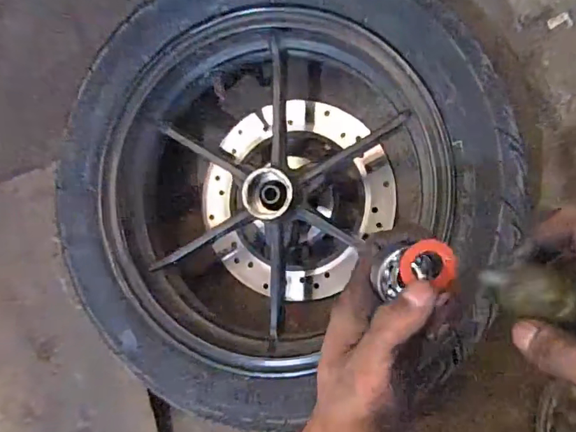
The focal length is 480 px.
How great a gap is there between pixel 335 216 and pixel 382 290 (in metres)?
0.241

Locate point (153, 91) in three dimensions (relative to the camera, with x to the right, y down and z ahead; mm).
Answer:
(-123, -115, 480)

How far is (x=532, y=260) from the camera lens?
0.239 meters

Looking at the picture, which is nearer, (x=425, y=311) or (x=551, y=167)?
(x=425, y=311)

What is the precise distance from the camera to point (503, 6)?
47.2 cm

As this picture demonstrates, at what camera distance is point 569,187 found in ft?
1.447

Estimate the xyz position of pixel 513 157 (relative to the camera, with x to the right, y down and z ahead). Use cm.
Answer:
(18.7, -4.7, 37.5)

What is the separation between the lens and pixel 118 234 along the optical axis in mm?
477

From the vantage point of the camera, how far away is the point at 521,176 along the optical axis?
14.71 inches

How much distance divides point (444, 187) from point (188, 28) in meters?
0.275

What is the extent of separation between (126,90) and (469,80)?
312mm

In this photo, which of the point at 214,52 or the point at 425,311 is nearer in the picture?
the point at 425,311

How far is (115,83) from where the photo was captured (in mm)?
476

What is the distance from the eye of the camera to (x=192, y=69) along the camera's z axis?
1.571 ft

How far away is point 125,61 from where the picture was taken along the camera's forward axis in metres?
0.474

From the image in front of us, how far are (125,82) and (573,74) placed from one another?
43.3 cm

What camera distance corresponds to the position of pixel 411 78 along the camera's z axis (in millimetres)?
401

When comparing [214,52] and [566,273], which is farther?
[214,52]

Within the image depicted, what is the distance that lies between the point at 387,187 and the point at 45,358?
45.2 centimetres

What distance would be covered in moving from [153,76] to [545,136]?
15.13 inches

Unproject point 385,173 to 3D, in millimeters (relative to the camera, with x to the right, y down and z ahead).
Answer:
(106, -44, 500)
